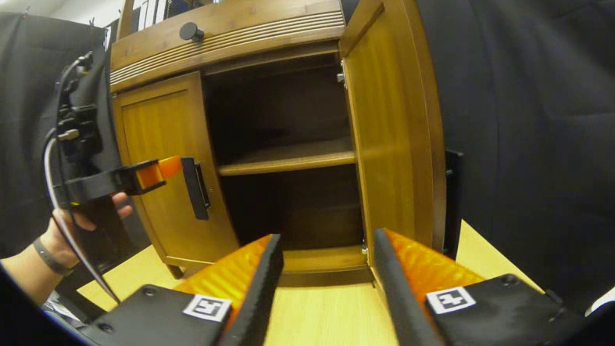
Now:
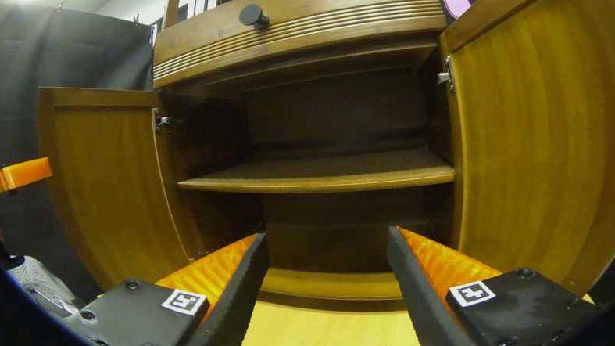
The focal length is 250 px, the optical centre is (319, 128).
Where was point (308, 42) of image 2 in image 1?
[234, 52]
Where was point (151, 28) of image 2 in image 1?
[105, 31]
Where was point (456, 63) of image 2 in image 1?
[346, 66]
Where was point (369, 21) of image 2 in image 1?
[282, 33]
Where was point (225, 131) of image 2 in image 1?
hidden
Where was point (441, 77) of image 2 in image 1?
[339, 77]
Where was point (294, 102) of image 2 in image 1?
[231, 100]
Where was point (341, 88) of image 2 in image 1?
[272, 87]
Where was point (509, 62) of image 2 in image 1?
[369, 67]
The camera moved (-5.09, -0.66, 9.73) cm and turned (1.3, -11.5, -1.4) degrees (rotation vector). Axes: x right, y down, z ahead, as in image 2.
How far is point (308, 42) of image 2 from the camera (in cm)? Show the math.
Match in image 1: (234, 52)
Lens distortion: too large to triangulate
Depth ≈ 33.0 cm
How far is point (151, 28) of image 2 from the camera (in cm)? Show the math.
Match in image 1: (105, 31)
Lens distortion: too large to triangulate
Depth ≈ 114.8 cm
